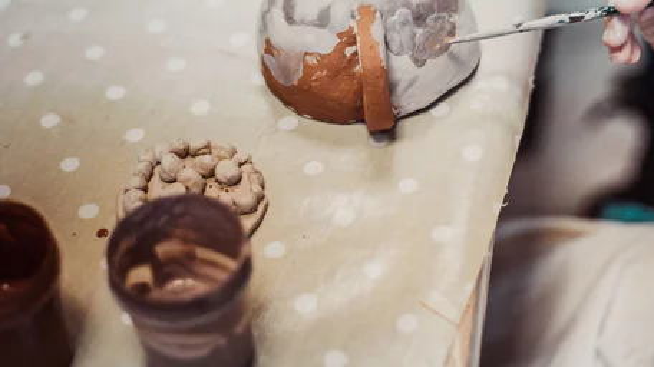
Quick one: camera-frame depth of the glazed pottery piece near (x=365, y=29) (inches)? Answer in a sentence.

The camera sees the glazed pottery piece near (x=365, y=29) at a depth of 24.9 inches.

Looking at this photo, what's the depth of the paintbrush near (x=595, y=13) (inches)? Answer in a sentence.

The paintbrush near (x=595, y=13) appears at a camera distance of 25.9 inches.

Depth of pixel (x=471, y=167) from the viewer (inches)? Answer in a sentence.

The photo places pixel (x=471, y=167) at a depth of 25.9 inches.

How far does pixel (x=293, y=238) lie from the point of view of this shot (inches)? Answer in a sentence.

The z-distance from the camera to pixel (x=293, y=238) is 24.7 inches.

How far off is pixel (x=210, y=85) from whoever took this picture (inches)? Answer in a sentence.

The z-distance from the camera to pixel (x=210, y=85) is 27.5 inches.

